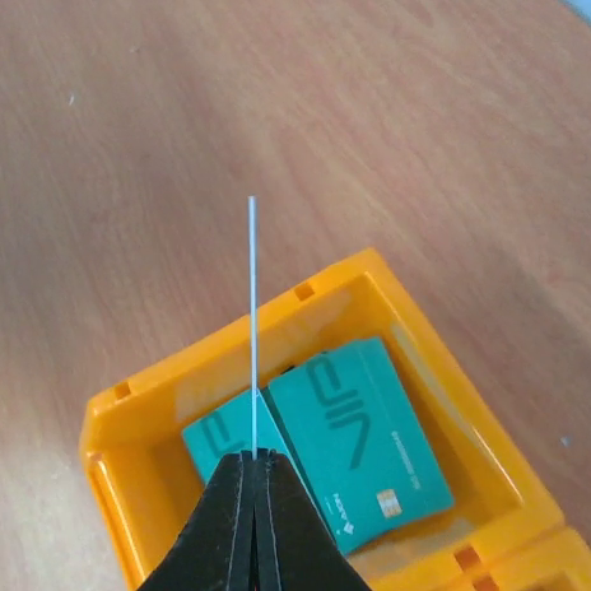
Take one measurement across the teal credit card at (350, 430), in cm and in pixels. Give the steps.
Real size: about 8.7 cm
Edges: (316, 355), (395, 526)
Apparent size = sqrt((395 - 316)^2 + (526 - 355)^2) = 188 px
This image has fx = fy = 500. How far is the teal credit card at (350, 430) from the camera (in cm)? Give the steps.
Distance = focal length * real size / apparent size = 500 * 8.7 / 188 = 23.1 cm
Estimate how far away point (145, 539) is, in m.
0.230
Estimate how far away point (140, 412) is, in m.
0.231
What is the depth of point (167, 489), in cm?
26.2
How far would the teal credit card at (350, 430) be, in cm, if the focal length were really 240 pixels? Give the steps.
Distance = focal length * real size / apparent size = 240 * 8.7 / 188 = 11.1 cm
